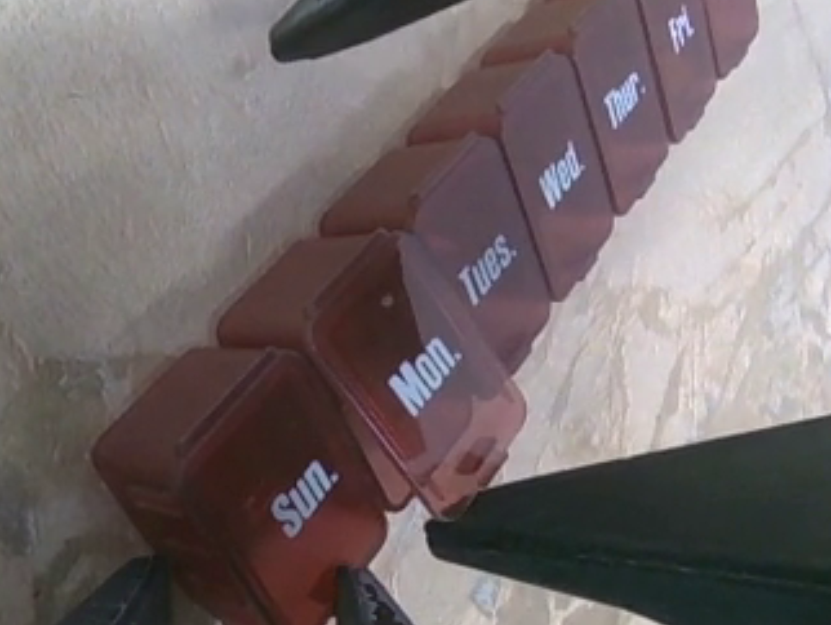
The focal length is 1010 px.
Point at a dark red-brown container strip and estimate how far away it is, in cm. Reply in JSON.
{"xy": [525, 107], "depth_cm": 17.3}
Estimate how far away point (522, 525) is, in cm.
14.2
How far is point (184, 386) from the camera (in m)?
0.14
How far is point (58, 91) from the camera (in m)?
0.14
